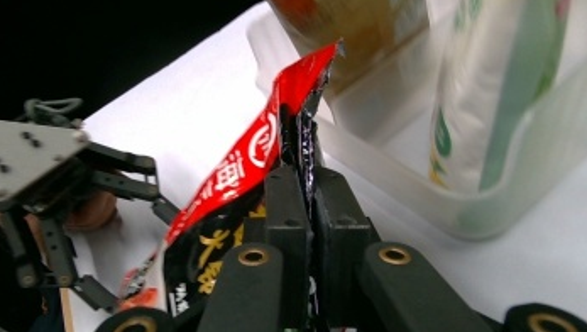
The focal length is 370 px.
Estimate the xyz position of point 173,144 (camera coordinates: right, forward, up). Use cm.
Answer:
(-13.4, 40.1, 2.3)

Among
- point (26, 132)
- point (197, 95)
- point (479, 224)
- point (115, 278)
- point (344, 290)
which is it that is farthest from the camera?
point (197, 95)

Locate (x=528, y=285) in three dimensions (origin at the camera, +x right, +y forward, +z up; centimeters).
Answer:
(11.6, 18.7, -5.9)

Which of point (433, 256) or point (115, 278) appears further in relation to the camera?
point (115, 278)

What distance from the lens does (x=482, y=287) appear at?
19.4 centimetres

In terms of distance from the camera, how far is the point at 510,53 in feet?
0.407

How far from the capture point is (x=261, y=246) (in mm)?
72

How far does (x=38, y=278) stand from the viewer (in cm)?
23.1

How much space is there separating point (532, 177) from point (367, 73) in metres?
0.109

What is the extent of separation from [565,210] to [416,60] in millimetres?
128

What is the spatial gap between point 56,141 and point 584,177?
32.2 centimetres

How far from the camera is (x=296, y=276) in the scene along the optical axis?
78mm

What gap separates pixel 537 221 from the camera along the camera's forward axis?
208 millimetres

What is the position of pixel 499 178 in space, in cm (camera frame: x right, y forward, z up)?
(9.4, 17.3, -0.6)

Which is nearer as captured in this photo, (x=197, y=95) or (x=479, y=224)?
(x=479, y=224)

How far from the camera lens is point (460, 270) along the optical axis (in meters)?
0.203

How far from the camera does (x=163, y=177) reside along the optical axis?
365 mm

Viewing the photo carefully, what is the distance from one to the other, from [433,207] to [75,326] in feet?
0.890

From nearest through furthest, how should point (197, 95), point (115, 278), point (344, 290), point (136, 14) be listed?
1. point (344, 290)
2. point (115, 278)
3. point (197, 95)
4. point (136, 14)

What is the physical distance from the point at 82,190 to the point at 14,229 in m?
0.048

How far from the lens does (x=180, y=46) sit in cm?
106.2

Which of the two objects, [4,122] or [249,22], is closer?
[4,122]

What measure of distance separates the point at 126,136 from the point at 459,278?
40.6 centimetres
